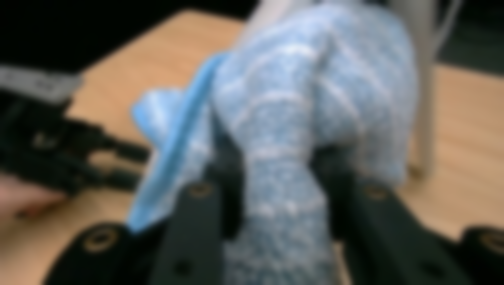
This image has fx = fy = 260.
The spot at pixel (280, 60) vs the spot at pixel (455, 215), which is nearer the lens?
spot at pixel (280, 60)
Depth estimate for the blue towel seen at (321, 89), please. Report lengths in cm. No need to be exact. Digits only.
8
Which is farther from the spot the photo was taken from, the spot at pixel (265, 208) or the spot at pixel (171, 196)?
spot at pixel (171, 196)
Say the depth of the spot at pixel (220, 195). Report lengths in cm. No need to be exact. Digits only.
7
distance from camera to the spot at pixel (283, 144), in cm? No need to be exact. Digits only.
7
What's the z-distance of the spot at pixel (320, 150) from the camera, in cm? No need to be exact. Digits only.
9
